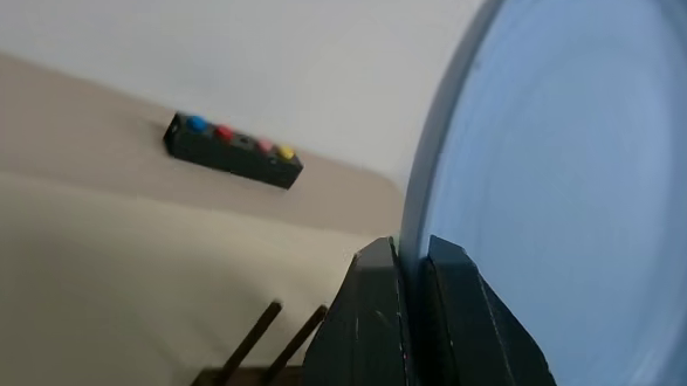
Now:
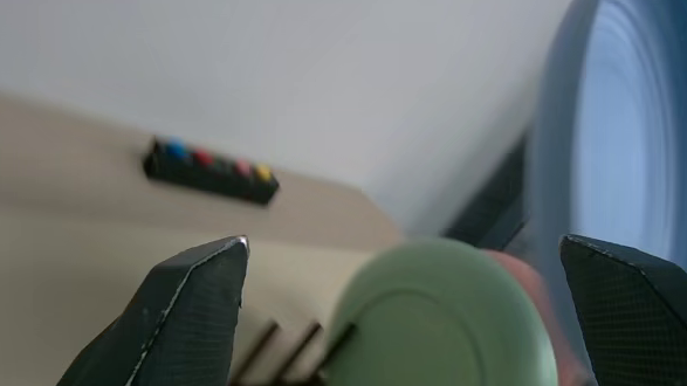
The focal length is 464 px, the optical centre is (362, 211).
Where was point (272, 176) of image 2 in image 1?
[294, 154]
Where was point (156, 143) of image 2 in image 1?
[175, 116]
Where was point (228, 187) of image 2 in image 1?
[249, 166]
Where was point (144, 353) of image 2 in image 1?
on the gripper
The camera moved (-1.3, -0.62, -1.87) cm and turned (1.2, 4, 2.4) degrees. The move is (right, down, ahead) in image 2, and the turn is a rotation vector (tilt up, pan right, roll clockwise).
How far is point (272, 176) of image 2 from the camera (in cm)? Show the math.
Match in image 1: (294, 154)
Lens distortion: small
With the camera's turn undone = (294, 154) rotated by (-1.2, -4, -2.4) degrees = (259, 167)
Parallax in x = 259 - 272 = -13 px
Pixels from centre = 259 - 362 = -103 px
Depth = (focal length * move right - pixels from centre * move ahead) / parallax = (464 * (-1.3) - (-103) * (-1.87)) / (-13) = (-603.2 - 192.61) / (-13) = -795.81 / (-13) = 61.2 cm
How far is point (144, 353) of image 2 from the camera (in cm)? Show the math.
Match in image 1: it moves with the camera, so can't triangulate
Depth: about 6.0 cm
